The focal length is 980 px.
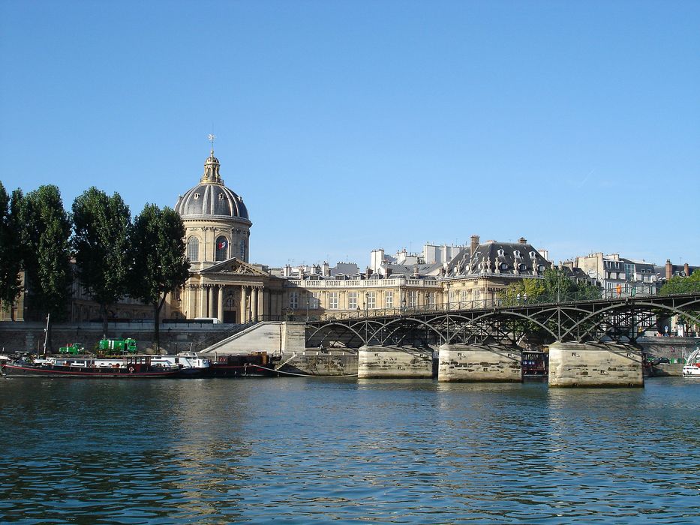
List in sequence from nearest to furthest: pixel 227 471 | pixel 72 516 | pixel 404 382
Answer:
1. pixel 72 516
2. pixel 227 471
3. pixel 404 382

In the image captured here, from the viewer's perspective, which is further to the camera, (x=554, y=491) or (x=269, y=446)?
(x=269, y=446)

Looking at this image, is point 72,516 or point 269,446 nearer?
point 72,516

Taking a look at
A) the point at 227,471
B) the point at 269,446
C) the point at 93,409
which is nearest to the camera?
the point at 227,471

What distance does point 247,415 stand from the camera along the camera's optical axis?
4616 cm

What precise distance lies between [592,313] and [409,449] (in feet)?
99.8

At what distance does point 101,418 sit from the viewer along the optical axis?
4384cm

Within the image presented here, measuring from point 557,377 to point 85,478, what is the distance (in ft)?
140

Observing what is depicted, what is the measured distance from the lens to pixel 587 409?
4931 cm

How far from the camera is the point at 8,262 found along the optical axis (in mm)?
79500

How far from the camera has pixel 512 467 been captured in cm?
3106

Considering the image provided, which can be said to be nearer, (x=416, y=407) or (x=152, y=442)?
(x=152, y=442)

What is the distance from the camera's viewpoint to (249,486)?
2753 cm

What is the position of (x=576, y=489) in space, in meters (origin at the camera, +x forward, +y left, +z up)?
(27.38, -6.30, -6.32)

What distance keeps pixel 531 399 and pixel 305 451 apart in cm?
2589

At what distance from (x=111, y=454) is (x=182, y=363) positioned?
46.9m

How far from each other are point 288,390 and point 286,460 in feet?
107

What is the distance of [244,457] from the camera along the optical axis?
32.8 m

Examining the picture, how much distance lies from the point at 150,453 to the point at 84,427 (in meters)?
8.44

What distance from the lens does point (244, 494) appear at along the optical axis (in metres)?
26.3

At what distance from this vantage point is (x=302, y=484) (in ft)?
90.7

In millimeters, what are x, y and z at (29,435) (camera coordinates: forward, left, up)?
(37562, 12231, -6603)

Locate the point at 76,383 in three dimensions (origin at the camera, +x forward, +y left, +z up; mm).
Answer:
(68625, 19049, -8452)
